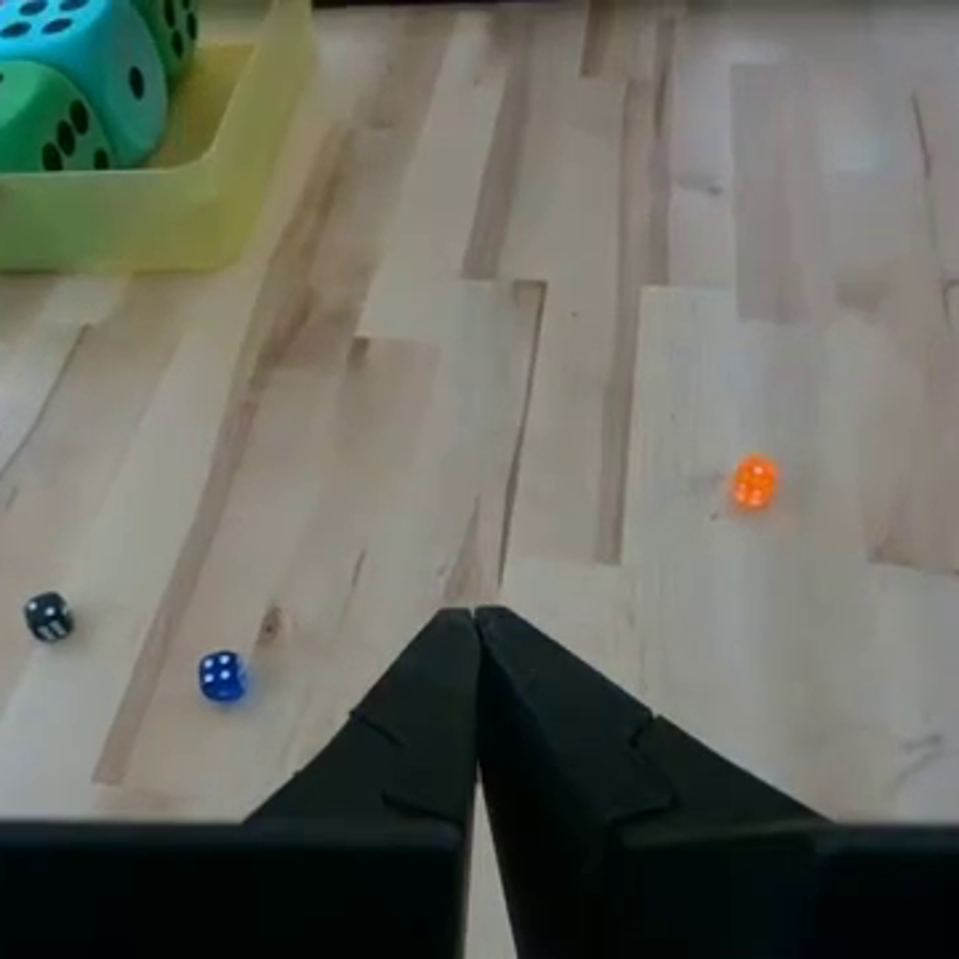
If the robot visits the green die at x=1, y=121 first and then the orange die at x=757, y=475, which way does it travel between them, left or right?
right
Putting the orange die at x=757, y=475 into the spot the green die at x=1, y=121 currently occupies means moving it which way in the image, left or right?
left
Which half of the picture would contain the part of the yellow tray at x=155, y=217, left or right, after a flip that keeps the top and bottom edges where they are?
right
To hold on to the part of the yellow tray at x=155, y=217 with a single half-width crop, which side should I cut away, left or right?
right
